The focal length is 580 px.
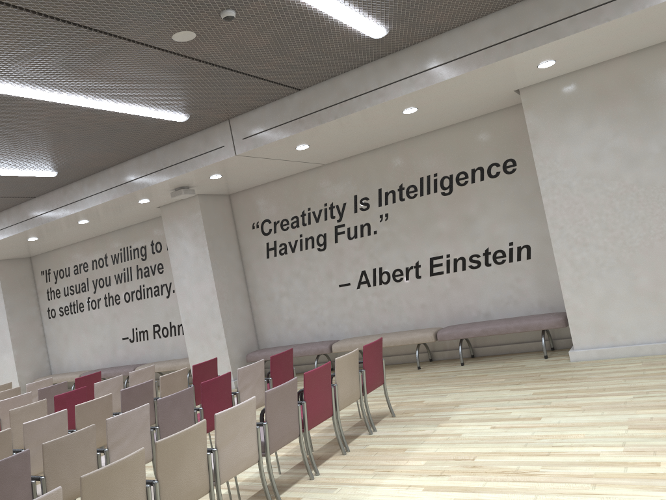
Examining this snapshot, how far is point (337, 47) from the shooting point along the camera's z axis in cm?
608

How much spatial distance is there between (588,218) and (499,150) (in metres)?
1.84

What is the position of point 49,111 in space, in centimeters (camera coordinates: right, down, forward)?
(-307, -151, 623)

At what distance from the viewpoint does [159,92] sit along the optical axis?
6.33 m

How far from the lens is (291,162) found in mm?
9099

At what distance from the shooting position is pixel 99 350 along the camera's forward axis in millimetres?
13395

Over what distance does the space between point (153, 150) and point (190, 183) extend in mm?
819

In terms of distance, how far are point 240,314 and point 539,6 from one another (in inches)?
284

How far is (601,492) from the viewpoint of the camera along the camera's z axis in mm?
3672

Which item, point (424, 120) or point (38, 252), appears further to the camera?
point (38, 252)

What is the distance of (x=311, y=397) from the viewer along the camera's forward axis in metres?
5.10

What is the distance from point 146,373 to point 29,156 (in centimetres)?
333

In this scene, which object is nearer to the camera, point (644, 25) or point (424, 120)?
point (644, 25)

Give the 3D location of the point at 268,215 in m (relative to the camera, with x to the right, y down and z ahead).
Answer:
(-1.18, -0.65, 10.61)

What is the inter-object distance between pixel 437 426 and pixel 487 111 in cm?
466

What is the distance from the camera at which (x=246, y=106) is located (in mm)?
7445

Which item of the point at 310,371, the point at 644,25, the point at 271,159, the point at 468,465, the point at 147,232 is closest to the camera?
the point at 468,465

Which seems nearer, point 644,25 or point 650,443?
point 650,443

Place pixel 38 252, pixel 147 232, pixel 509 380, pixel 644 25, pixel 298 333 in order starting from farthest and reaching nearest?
pixel 38 252
pixel 147 232
pixel 298 333
pixel 509 380
pixel 644 25

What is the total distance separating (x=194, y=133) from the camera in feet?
26.9

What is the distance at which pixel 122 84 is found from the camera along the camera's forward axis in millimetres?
5921

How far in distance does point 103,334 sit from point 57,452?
375 inches

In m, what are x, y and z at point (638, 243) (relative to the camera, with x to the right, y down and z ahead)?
(3.60, -0.08, 6.81)
